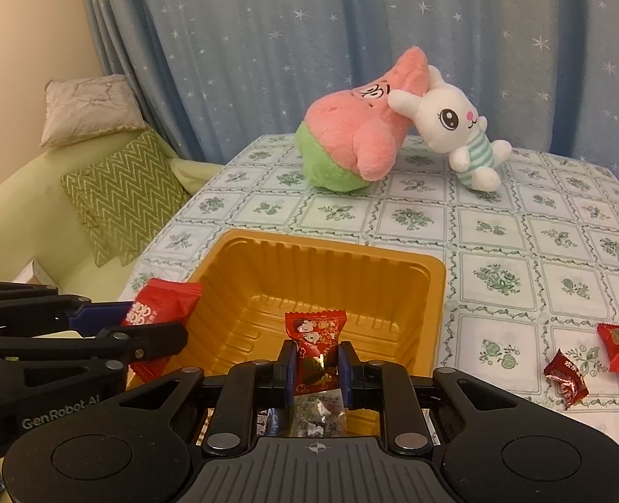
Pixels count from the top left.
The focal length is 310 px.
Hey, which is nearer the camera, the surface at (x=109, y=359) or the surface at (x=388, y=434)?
the surface at (x=388, y=434)
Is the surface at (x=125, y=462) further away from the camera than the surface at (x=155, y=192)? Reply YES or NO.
NO
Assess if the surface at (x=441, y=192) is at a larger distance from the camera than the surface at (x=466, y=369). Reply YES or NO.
YES
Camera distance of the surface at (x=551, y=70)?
around 37.1 cm
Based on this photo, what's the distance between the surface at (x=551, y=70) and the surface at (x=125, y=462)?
around 67.0 cm
